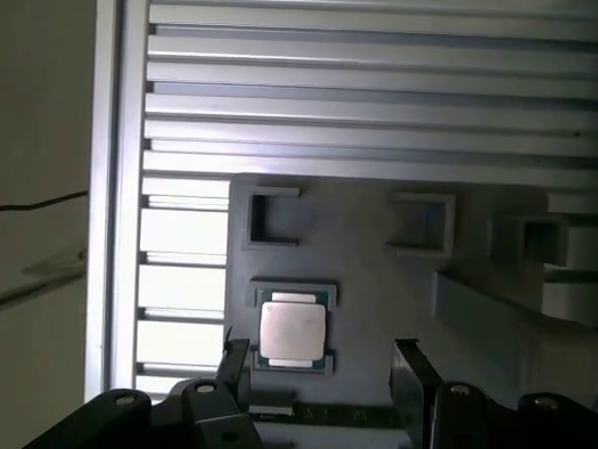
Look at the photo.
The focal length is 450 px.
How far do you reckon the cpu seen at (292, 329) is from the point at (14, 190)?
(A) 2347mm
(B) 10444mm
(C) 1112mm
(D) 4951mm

C

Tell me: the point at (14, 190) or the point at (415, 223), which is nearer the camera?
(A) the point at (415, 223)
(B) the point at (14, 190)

A

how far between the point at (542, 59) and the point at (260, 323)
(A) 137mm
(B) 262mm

B

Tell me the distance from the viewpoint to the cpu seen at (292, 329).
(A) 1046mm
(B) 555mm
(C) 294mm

C

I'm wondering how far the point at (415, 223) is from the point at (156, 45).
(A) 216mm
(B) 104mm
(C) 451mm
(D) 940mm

A

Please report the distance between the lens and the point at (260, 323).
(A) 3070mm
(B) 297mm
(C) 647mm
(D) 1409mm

B

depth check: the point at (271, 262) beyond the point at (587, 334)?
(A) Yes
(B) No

A

